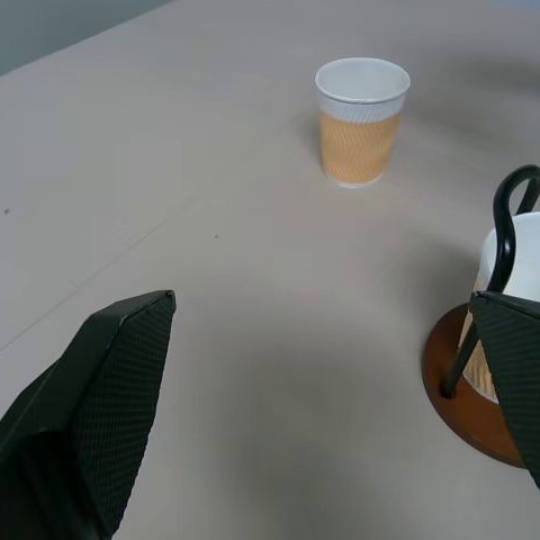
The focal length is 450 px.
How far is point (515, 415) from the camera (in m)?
0.09
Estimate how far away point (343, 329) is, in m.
0.29
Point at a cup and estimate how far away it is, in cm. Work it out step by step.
Position in the image: (362, 90)
Edges: (362, 57), (362, 186)
Size in pixels = 186 - 57 = 129 px
Physical size ≈ 10.3 cm
Distance = focal length × physical size / size in pixels = 450 × 10.3 / 129 = 35.9 cm
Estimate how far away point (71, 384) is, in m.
0.06
